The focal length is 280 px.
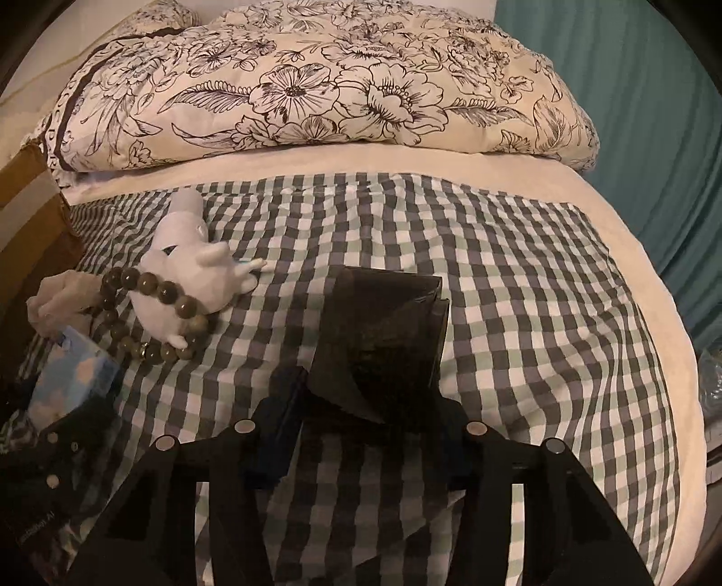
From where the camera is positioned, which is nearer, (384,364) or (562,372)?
(384,364)

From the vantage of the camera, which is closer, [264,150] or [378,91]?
[378,91]

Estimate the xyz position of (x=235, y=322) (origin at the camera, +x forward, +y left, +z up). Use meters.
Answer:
(0.148, 0.072, -0.011)

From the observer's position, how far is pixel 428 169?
0.265 m

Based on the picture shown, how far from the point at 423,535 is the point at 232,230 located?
8.92 inches

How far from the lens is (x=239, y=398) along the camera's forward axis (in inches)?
4.76

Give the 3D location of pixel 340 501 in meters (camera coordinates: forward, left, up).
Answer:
(0.095, 0.008, -0.083)

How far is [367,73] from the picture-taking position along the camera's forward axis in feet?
0.789

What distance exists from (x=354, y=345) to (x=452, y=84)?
0.346m

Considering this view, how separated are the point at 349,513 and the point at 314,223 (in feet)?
0.587

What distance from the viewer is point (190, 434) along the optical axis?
0.354 ft

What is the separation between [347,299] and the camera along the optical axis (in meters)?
0.106

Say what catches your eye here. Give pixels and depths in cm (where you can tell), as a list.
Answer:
- floral quilt [316, 89]: 24.4 cm
- teal curtain [632, 112]

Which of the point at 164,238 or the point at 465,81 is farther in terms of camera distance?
the point at 465,81

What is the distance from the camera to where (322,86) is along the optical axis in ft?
0.795

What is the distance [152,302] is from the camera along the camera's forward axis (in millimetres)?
115

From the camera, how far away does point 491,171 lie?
0.276 metres

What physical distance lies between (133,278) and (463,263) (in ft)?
0.617
